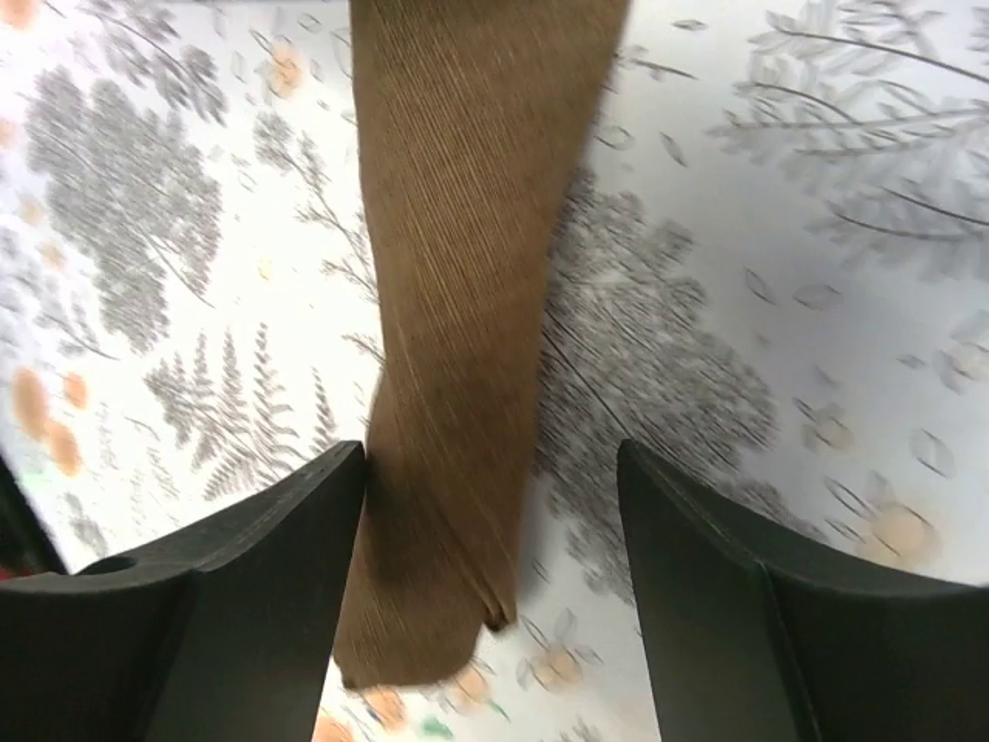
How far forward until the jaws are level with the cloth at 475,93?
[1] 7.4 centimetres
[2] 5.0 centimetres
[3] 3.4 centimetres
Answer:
[2]
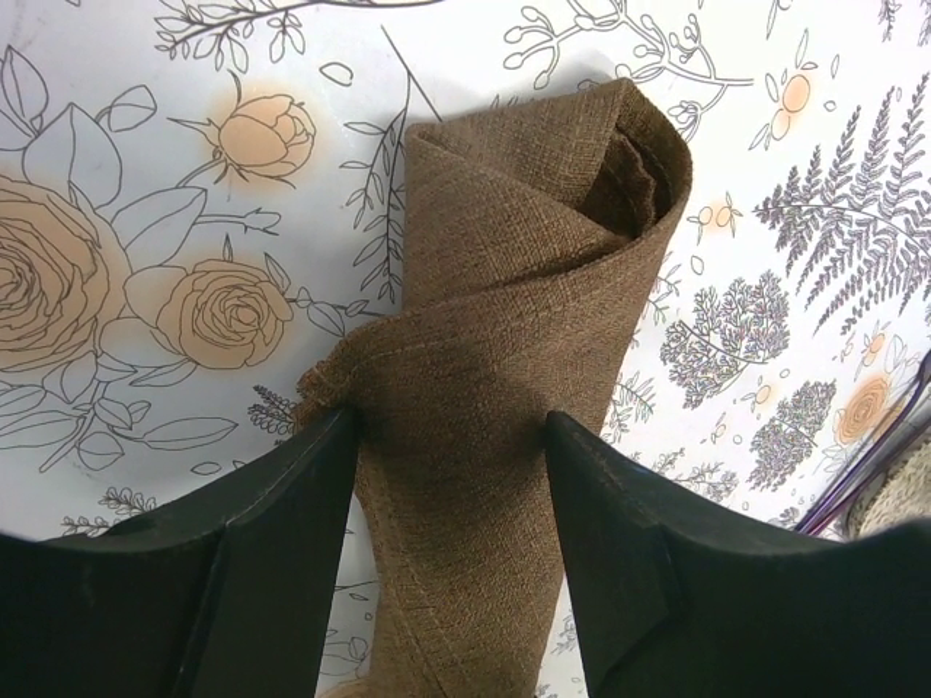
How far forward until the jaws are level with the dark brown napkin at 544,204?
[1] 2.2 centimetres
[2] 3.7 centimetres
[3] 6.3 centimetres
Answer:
[1]
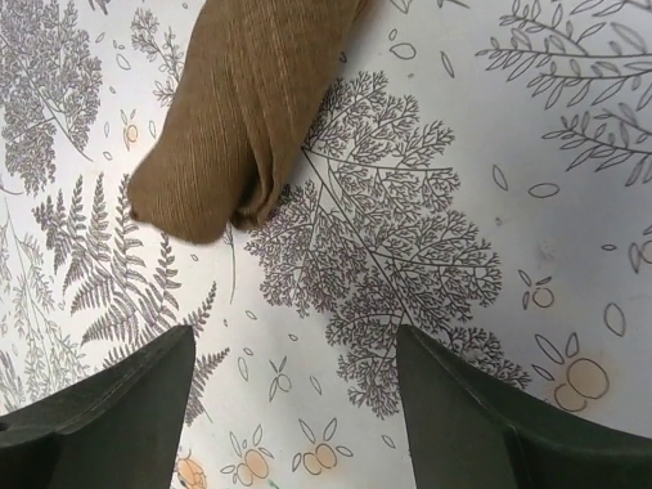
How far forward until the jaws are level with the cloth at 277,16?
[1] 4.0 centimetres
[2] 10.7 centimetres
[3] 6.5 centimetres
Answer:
[3]
